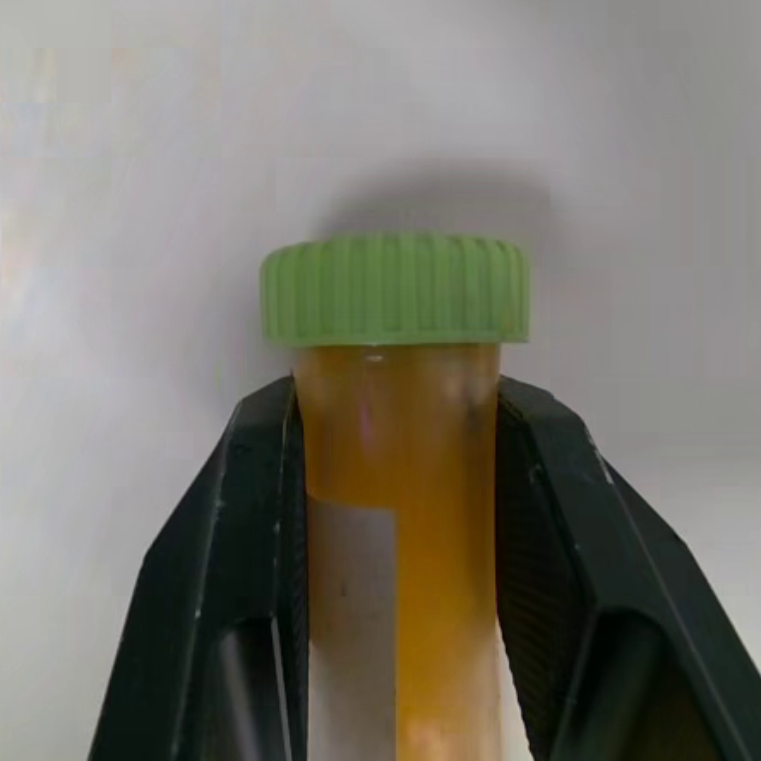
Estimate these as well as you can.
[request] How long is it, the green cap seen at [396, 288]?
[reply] Around 0.033 m.
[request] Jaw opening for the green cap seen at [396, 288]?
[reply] Around 0.012 m.
